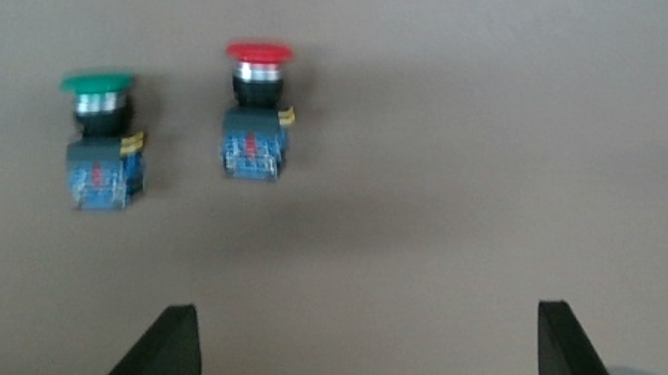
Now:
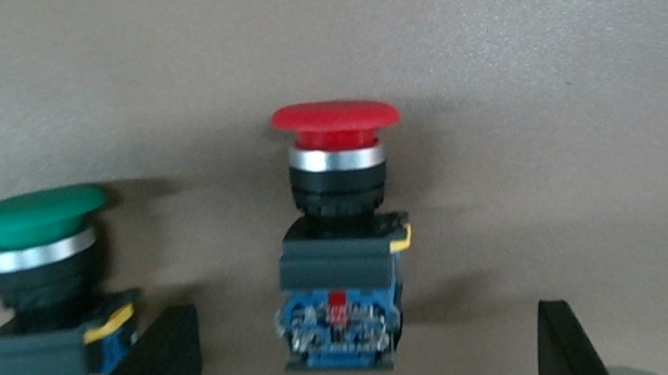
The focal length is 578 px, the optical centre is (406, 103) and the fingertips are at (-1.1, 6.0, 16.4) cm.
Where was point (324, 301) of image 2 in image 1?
[244, 144]
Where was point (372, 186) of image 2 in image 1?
[275, 90]
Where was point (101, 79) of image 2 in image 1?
[133, 13]
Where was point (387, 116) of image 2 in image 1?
[287, 55]
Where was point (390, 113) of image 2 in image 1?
[289, 54]
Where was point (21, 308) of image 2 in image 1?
[88, 132]
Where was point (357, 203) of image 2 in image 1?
[266, 97]
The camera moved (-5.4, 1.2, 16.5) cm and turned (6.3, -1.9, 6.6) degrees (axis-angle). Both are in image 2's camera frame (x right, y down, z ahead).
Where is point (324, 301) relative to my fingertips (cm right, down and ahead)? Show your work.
In image 1: (244, 144)
Lens distortion: small
With the camera's turn undone = (244, 144) rotated by (-6.3, 1.9, -6.6) degrees = (272, 225)
Disparity in y = 225 - 301 = -76 px
Pixels from centre = 225 - 103 = 122 px
Depth = (focal length · move down - pixels from centre · move ahead) / disparity = (578 · 1.2 - 122 · 16.5) / (-76) = (693.6 - 2013) / (-76) = -1319.4 / (-76) = 17.4 cm
Right of the camera = (x - centre x) · depth / focal length = (324 - 406) · 17.4 / 578 = -2.5 cm
Down from the camera = (y - centre y) · depth / focal length = (301 - 103) · 17.4 / 578 = 6.0 cm
From the fingertips = (right, down, depth) - fingertips = (-2.5, 6.0, 17.4) - (-1.1, 6.0, 16.4) = (-1.4, 0.0, 1.0) cm
Between the fingers? maybe
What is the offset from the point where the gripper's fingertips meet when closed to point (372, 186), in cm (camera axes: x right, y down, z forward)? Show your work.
In image 1: (275, 90)
Lens distortion: small
With the camera's turn undone = (275, 90) rotated by (-6.3, 1.9, -6.6) degrees = (297, 167)
Disparity in x = 297 - 372 = -75 px
Pixels from centre = 297 - 406 = -109 px
Depth = (focal length · move right - pixels from centre · move ahead) / disparity = (578 · (-5.4) - (-109) · 16.5) / (-75) = (-3121.2 - (-1798.5)) / (-75) = -1322.7 / (-75) = 17.6 cm
Right of the camera = (x - centre x) · depth / focal length = (372 - 406) · 17.6 / 578 = -1.0 cm
Down from the camera = (y - centre y) · depth / focal length = (186 - 103) · 17.6 / 578 = 2.5 cm
From the fingertips = (right, down, depth) - fingertips = (-1.0, 2.5, 17.6) - (-1.1, 6.0, 16.4) = (0.1, -3.5, 1.2) cm
Between the fingers? no
